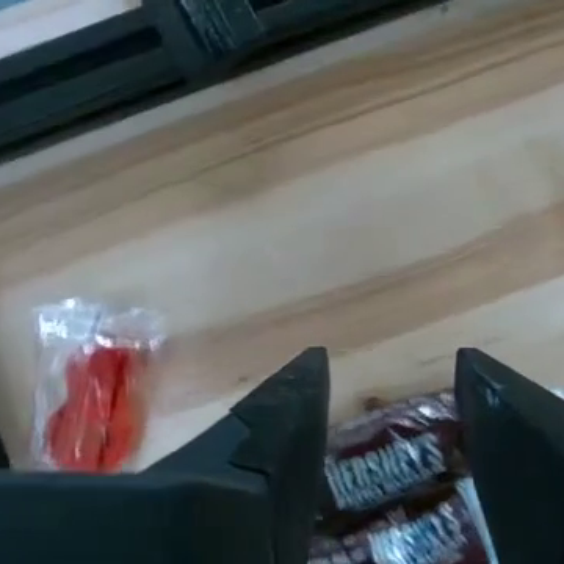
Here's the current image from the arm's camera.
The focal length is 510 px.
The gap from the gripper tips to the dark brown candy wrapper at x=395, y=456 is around 5cm.
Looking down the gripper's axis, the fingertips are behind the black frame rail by 5cm.
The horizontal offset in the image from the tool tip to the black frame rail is 6cm left.
